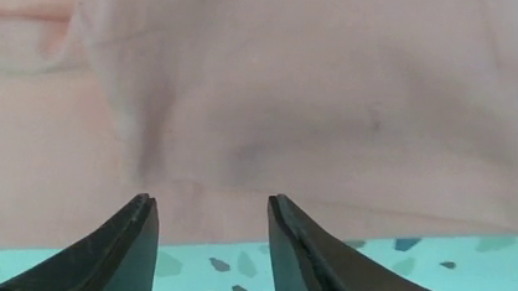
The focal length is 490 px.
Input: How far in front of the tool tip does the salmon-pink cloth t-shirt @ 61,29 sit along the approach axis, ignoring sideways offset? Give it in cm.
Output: 7.1 cm forward.
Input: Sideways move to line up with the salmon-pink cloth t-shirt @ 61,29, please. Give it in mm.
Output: 57 mm left or so.
